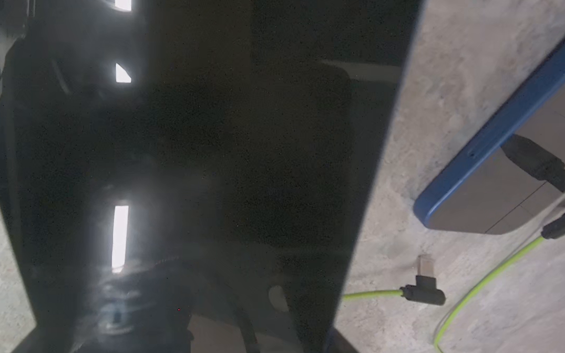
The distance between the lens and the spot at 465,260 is 23.0 centimetres.
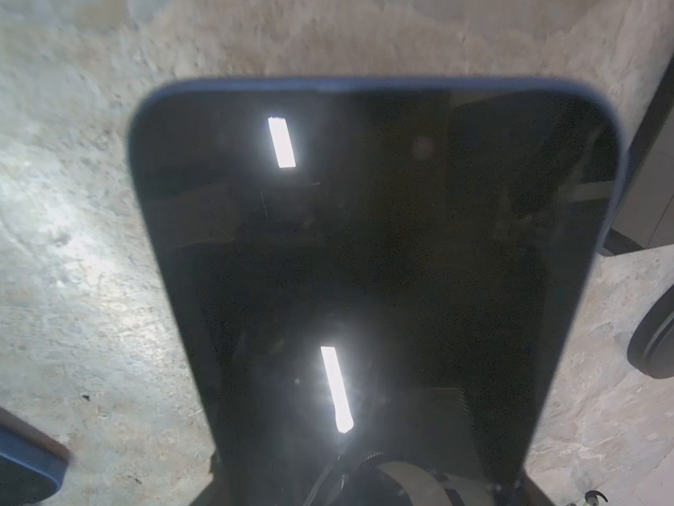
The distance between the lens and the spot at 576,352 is 20.5 centimetres.
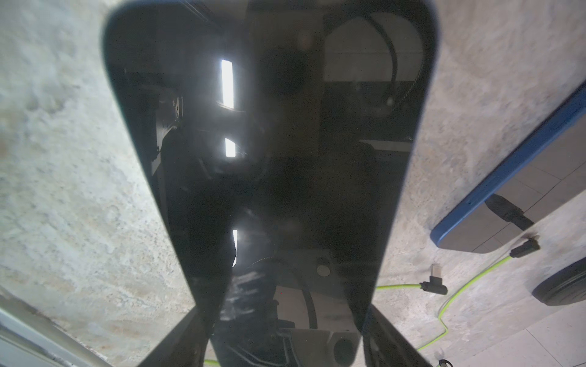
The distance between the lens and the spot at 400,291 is 18.7 centimetres.
